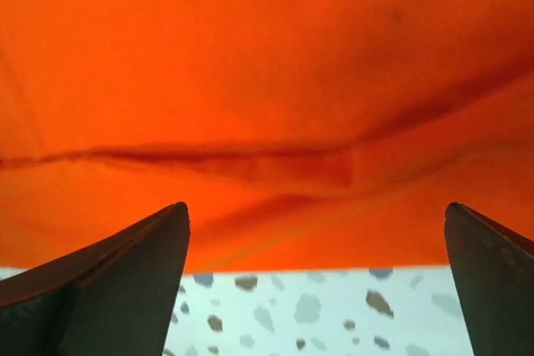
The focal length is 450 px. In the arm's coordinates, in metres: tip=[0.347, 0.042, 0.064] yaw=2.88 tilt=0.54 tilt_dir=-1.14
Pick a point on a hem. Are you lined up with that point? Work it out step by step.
Hem: at (401, 251)
Spot straight below the gripper: (361, 147)
Error right in the image ≈ 0.021 m
Error up in the image ≈ -0.052 m
Image right, in the arm's axes = (cos(yaw), sin(yaw)) = (cos(2.88), sin(2.88)) = (-0.966, 0.259)
Image up, in the arm's axes = (-sin(yaw), cos(yaw)) = (-0.259, -0.966)
Move = error right × image right + error up × image up = 0.021 × (-0.966, 0.259) + (-0.052) × (-0.259, -0.966) = (-0.007, 0.056) m
Target = tip + move = (0.347, 0.042) + (-0.007, 0.056) = (0.340, 0.098) m
Length of the move = √((-0.007)² + 0.056²) = 0.056 m
Lined up (within 0.02 m)? 0.056 ≥ 0.02, so no
